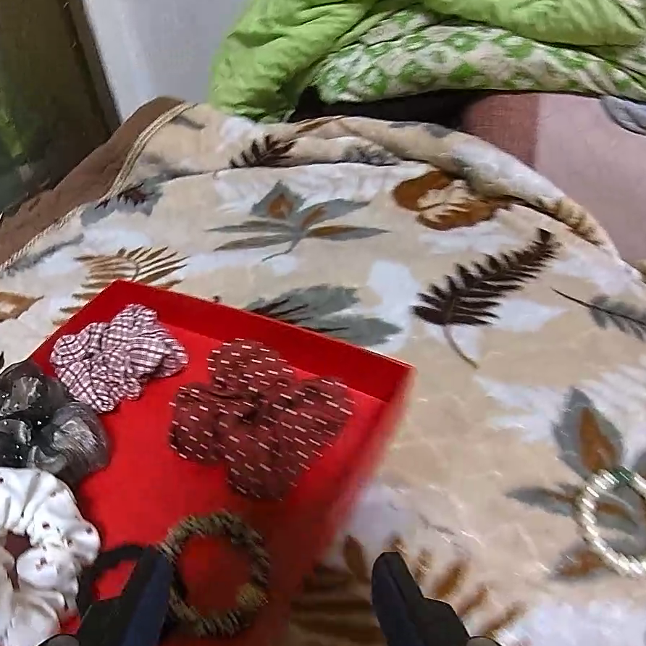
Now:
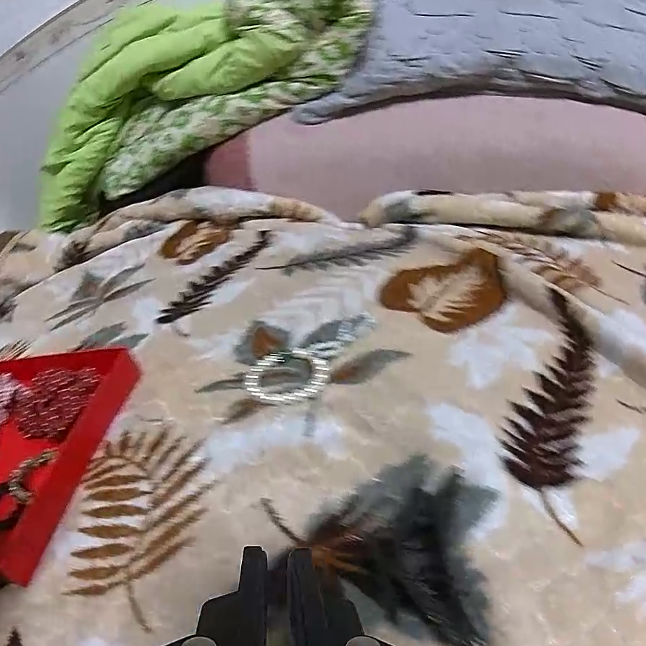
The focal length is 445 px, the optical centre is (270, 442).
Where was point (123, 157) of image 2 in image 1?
[357, 55]
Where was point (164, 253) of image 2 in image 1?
[397, 198]
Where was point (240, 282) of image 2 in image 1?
[536, 302]
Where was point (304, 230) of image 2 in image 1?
[596, 256]
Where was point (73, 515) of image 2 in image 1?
out of view
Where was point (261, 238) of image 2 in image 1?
[542, 240]
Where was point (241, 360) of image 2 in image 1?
[566, 458]
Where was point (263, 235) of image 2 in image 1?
[545, 236]
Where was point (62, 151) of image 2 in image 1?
[274, 21]
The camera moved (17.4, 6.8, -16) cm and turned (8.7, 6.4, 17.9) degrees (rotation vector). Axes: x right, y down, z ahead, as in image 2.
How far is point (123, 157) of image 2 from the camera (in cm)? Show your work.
Same point in image 1: (357, 55)
Lens distortion: too large to triangulate
Estimated depth ≈ 63.3 cm
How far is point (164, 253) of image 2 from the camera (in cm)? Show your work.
Same point in image 1: (397, 198)
Lens distortion: too large to triangulate
Estimated depth ≈ 62.0 cm
